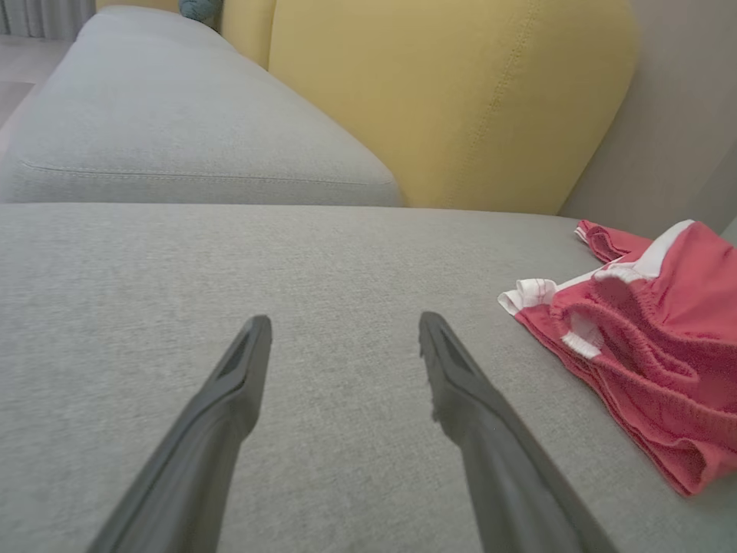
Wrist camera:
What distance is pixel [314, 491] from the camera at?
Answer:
~0.137 m
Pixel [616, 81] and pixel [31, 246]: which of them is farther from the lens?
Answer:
pixel [616, 81]
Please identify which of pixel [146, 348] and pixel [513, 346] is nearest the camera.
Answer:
pixel [146, 348]
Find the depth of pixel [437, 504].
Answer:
~0.147 m
